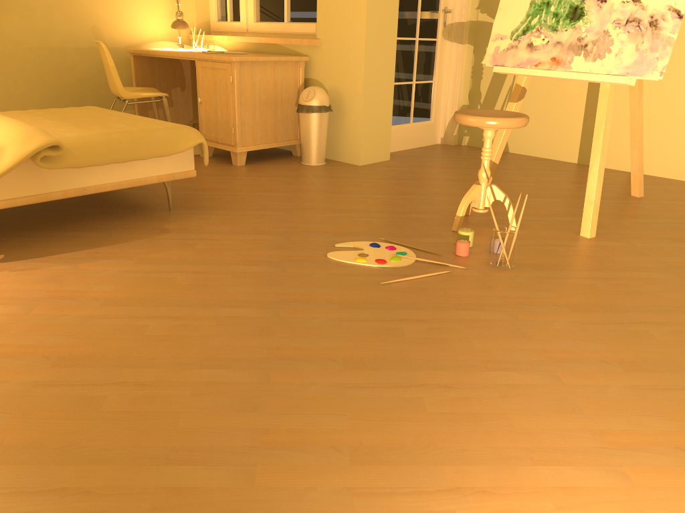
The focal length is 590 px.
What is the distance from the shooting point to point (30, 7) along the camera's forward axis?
423 cm

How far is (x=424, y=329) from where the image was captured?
1889mm

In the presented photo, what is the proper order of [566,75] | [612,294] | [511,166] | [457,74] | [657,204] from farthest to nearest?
[457,74], [511,166], [657,204], [566,75], [612,294]

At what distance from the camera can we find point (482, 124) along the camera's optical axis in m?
2.65

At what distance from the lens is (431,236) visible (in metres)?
2.78

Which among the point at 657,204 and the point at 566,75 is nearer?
the point at 566,75

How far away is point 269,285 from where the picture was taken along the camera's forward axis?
2.18 m

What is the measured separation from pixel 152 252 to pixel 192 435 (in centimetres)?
127

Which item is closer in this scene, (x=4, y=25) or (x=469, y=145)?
(x=4, y=25)

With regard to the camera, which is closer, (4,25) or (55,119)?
(55,119)

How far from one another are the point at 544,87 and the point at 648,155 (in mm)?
937

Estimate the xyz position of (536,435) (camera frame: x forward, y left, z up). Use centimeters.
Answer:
(140, -46, -42)

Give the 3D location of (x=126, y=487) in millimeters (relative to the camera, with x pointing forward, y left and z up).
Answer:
(1198, 436, -468)

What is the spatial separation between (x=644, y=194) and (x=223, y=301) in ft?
9.43

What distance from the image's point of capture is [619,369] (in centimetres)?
169

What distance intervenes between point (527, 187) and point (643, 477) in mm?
2718

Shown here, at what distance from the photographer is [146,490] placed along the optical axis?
1.19 m

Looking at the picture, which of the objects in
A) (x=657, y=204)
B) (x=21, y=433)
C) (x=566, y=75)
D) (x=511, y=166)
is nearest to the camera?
(x=21, y=433)

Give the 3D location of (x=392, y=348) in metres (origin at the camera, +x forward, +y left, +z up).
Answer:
(1.77, -0.15, -0.27)

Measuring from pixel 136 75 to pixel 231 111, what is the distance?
1276mm

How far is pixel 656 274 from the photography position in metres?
2.40

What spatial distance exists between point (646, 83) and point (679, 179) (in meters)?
0.70

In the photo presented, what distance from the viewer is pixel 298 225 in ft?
9.44
